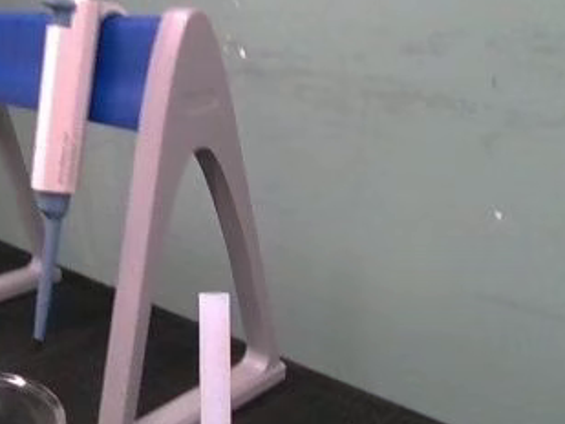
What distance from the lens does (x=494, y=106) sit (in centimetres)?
69.0

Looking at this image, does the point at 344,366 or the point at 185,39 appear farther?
the point at 344,366

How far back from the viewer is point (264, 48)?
82.5cm

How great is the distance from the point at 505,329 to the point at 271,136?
326 millimetres

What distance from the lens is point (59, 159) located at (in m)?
0.428

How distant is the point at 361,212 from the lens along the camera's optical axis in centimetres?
80.7

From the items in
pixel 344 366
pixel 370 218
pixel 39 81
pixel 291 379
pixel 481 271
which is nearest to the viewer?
pixel 39 81

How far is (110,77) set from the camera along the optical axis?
17.12 inches

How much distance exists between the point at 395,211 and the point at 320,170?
9.8cm

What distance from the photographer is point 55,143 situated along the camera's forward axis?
1.400 feet

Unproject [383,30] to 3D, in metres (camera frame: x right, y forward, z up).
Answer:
(0.096, 0.734, 0.179)

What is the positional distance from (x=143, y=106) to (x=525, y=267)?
44.7 centimetres

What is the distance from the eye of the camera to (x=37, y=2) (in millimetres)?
1057

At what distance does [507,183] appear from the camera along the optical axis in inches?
27.65

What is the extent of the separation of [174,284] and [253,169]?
239mm

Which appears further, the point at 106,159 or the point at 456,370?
the point at 106,159

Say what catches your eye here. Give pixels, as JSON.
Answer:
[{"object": "stirring rod", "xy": [216, 390]}]

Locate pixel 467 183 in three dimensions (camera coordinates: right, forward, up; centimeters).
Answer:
(17.3, 72.5, 2.7)
